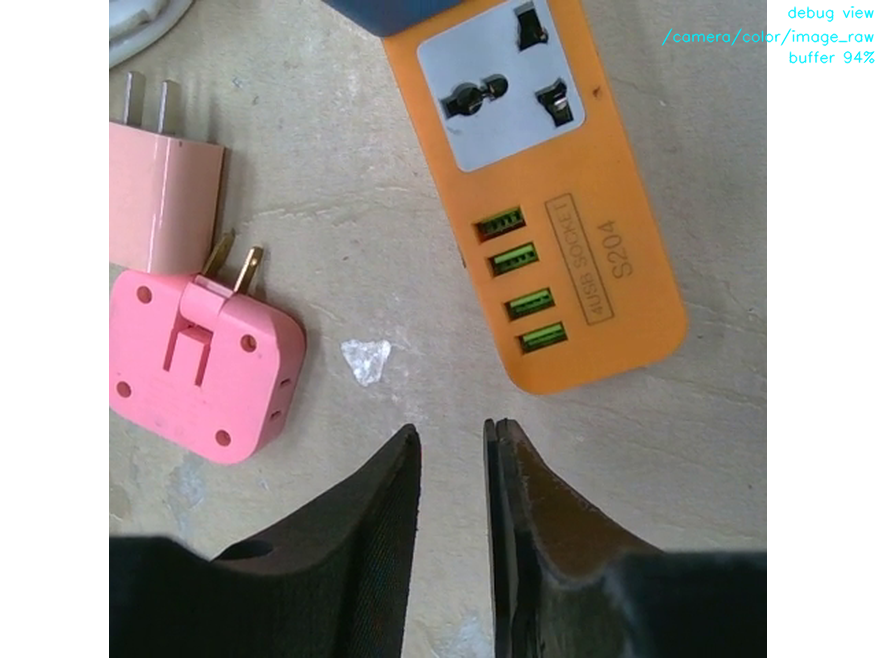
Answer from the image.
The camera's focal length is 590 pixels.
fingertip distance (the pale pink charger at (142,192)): 12.0 cm.
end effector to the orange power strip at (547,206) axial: 4.1 cm.
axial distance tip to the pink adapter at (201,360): 4.2 cm.
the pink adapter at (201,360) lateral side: Left.
